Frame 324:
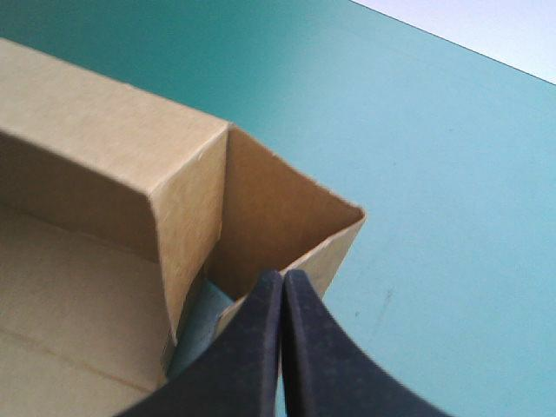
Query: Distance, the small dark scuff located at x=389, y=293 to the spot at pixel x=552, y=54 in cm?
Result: 43.2
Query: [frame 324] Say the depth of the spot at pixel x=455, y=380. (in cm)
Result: 39.1
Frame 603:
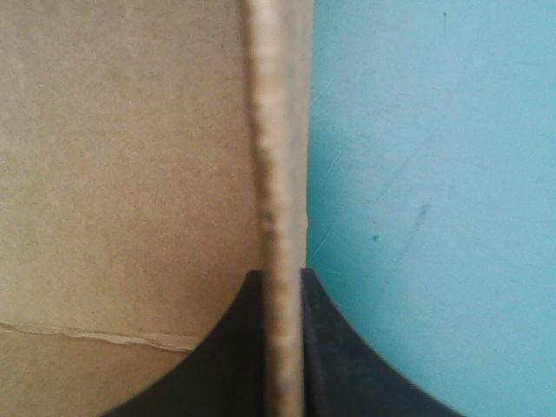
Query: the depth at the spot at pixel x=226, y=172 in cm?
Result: 17.5
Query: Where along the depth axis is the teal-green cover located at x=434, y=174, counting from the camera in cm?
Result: 30.8
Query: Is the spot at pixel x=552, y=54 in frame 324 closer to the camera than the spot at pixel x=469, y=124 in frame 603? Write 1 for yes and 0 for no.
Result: 0
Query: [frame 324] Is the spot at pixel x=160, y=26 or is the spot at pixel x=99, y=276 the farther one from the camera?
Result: spot at pixel x=160, y=26
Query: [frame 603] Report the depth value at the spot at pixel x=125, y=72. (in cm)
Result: 17.0
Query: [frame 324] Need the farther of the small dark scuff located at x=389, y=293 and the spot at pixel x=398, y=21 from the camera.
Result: spot at pixel x=398, y=21
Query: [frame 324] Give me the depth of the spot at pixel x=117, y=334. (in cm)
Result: 35.8
